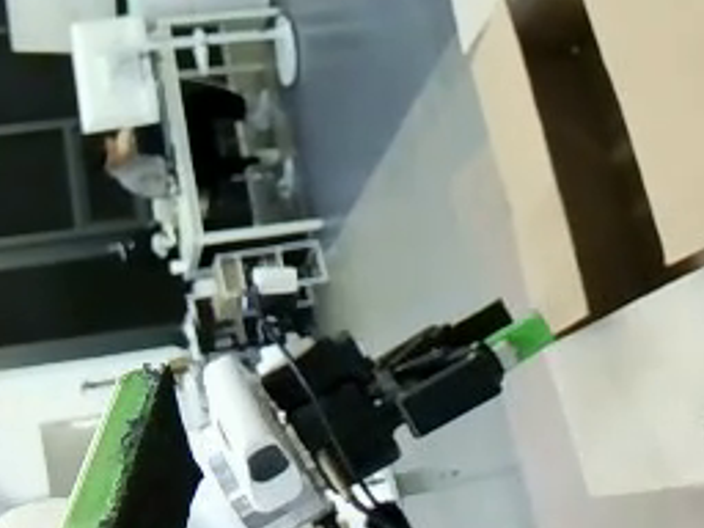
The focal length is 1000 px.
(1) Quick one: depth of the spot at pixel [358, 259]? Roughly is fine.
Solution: approximately 422 cm
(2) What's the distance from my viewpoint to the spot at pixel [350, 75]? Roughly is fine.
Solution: approximately 410 cm
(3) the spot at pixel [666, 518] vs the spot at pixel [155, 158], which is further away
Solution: the spot at pixel [155, 158]
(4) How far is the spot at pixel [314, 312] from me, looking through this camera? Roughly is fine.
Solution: approximately 511 cm
